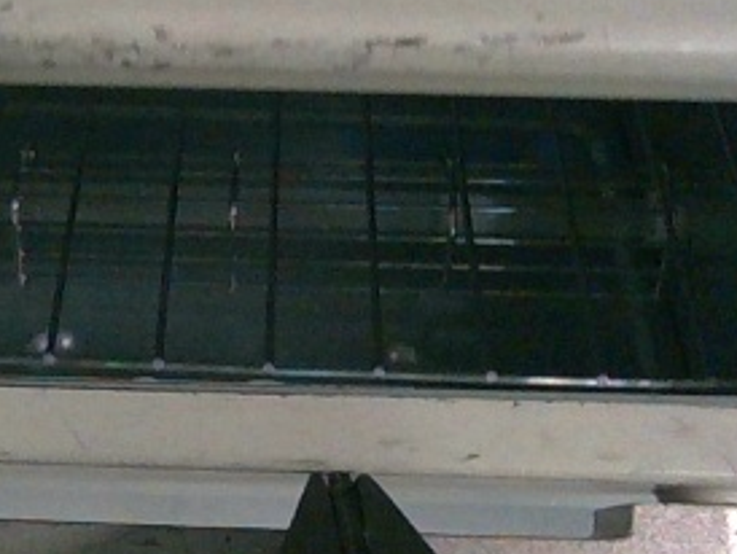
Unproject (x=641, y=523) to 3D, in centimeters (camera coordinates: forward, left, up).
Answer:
(10.9, -2.6, -2.4)

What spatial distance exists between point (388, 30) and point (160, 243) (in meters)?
0.206

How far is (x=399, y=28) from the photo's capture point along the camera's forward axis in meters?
0.116

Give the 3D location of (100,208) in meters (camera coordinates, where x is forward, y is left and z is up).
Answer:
(0.312, 0.080, 0.021)

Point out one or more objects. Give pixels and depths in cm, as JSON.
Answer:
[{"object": "rack", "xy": [154, 248], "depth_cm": 31.0}]

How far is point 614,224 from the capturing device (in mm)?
331

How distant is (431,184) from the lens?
33.1 cm

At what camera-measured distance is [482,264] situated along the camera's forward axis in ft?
1.054

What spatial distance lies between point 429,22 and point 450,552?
5.5 centimetres

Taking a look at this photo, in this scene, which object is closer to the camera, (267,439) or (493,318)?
(267,439)

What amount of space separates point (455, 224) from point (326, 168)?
0.042m

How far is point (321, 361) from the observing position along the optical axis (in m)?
0.303

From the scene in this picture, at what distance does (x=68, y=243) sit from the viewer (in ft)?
1.005

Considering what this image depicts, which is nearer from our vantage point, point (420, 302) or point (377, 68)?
point (377, 68)

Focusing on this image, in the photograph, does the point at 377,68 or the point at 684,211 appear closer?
the point at 377,68

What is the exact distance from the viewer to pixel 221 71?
115 mm

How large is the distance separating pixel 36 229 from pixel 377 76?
0.214m

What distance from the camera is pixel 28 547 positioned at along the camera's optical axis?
9.8cm
